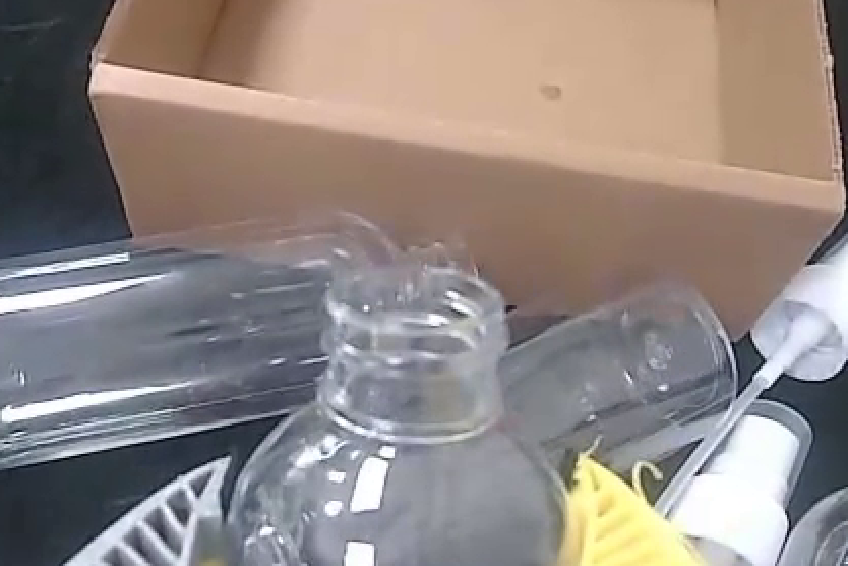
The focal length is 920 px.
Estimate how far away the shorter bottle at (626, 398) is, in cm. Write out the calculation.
Actual span ~ 3.4 cm
Edges: (592, 309), (649, 459)
Apparent span = sqrt((649 - 592)**2 + (459 - 309)**2) = 160 px
Distance from the camera = focal length * actual span / apparent span = 920 * 3.4 / 160 = 19.6 cm
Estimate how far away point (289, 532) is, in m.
0.111
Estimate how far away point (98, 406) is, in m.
0.182
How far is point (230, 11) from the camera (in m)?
0.288
